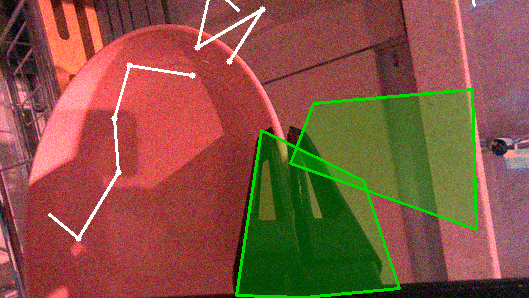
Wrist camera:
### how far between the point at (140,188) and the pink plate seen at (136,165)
1.9 centimeters

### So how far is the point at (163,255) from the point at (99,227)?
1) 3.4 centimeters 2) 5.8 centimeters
2

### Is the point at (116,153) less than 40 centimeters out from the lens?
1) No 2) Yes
2

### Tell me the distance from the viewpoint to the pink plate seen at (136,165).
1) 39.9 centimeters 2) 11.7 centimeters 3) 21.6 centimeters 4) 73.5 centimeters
3

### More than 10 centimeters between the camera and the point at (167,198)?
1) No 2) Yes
2

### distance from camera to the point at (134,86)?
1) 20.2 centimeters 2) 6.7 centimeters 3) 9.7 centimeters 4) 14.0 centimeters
1

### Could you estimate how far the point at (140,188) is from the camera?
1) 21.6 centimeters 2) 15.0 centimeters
1

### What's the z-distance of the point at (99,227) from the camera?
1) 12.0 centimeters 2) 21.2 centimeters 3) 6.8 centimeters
2

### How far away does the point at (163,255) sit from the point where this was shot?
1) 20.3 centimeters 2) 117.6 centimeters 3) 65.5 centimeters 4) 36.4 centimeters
1

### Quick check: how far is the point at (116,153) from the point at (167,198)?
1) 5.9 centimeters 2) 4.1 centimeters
1

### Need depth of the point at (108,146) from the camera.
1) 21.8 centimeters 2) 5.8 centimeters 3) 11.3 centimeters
1

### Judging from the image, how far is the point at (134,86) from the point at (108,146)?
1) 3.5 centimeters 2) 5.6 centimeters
2

